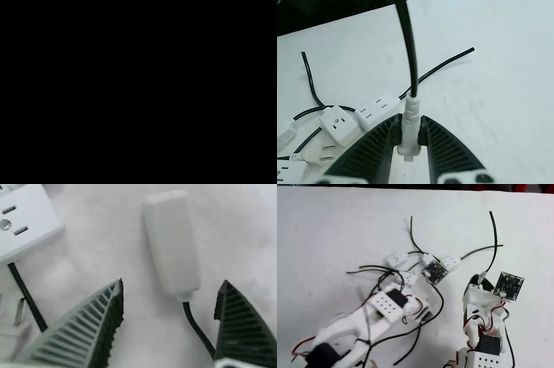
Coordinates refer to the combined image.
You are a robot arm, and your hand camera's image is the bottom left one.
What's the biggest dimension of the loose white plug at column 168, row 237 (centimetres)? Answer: It comes to about 6.7 centimetres.
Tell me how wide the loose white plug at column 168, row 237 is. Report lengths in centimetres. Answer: Maybe 2.7 centimetres.
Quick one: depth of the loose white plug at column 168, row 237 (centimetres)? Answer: About 15.4 centimetres.
